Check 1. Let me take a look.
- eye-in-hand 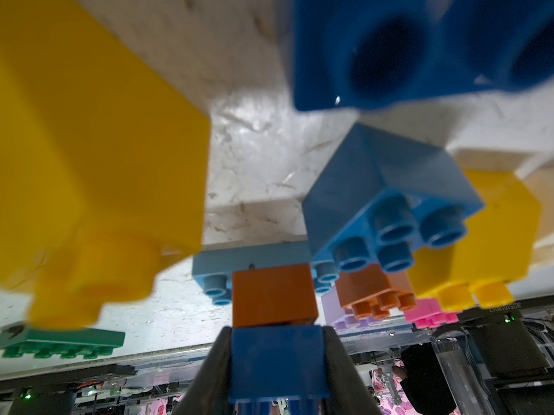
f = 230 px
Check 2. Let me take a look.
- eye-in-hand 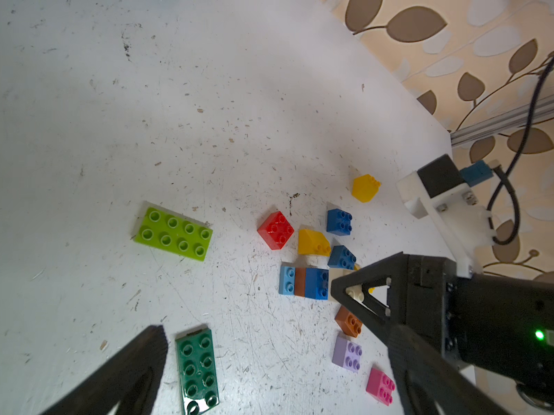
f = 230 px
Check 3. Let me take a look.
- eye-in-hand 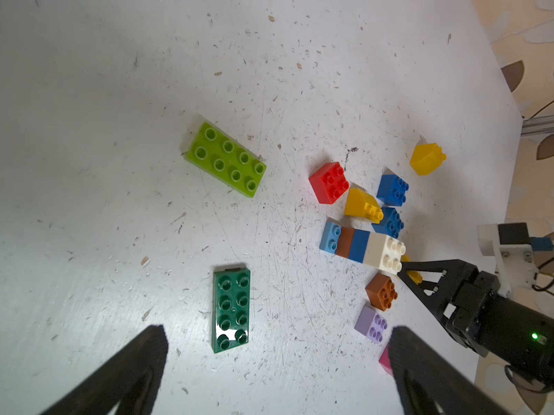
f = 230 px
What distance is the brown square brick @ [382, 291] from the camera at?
0.30 m.
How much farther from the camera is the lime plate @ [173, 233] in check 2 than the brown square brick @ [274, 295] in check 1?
0.13 m.
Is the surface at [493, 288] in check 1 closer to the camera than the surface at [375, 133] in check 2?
Yes.
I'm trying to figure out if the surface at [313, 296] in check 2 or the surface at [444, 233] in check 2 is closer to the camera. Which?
The surface at [444, 233] in check 2.
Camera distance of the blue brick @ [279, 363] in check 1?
0.07 m.
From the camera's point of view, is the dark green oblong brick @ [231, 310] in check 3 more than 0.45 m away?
No.
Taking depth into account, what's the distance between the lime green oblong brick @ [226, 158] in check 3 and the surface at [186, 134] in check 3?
0.03 m.
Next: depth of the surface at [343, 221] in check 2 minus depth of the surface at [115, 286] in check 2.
0.15 m.
